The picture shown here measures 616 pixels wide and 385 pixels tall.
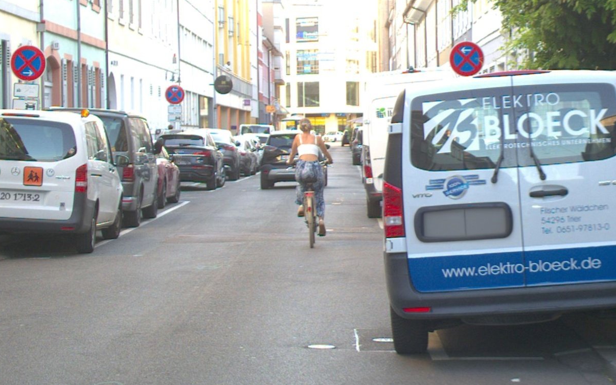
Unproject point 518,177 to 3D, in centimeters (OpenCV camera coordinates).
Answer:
(134, -9, 1114)

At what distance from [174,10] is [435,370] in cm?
5838

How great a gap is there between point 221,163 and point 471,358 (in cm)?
3526

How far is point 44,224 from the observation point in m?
22.7

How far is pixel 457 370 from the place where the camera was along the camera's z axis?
37.1 feet

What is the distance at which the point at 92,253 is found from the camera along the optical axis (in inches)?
915

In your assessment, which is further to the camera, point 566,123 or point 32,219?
point 32,219

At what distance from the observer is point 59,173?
22725mm

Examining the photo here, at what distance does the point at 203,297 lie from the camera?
16.4 metres

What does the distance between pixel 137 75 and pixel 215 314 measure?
43.1 meters

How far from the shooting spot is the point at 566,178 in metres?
11.1

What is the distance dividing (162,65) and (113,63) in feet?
42.4

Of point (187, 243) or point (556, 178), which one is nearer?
point (556, 178)

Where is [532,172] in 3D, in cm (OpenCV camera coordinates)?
(144, -12, 1115)

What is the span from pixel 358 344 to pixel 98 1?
1446 inches

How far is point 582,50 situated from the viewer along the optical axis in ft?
68.9

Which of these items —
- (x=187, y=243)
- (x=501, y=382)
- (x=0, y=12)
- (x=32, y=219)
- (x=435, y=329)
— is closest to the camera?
(x=501, y=382)

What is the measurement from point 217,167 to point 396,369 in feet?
118

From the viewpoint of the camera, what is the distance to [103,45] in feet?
162

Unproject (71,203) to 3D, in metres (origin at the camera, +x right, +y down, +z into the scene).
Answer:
(-3.05, 0.13, 22.77)

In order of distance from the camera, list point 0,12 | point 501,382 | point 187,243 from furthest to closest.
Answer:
point 0,12, point 187,243, point 501,382

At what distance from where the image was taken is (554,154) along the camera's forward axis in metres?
11.1

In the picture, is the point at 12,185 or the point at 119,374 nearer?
the point at 119,374
